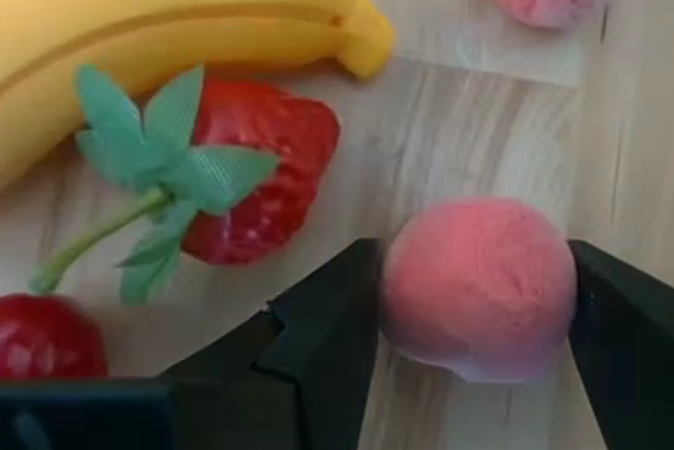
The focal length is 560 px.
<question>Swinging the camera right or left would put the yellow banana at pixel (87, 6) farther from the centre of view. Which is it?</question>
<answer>Right</answer>
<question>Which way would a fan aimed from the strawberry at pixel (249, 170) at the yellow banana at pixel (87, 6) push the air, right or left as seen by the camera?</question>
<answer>Left</answer>
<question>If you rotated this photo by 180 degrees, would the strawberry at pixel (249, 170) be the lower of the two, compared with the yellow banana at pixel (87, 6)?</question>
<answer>No</answer>
